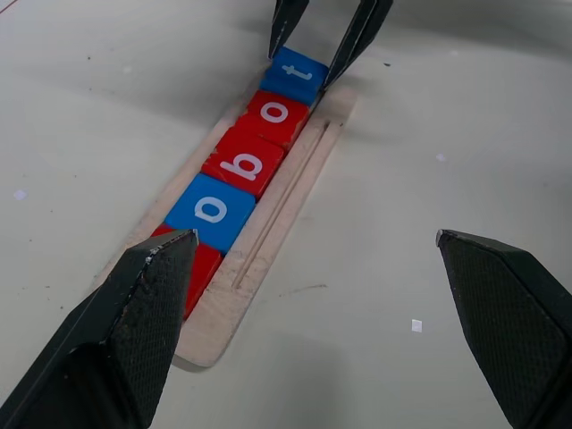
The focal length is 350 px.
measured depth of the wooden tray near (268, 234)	6.2 inches
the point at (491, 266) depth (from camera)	3.0 inches
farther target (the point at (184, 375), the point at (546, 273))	the point at (184, 375)
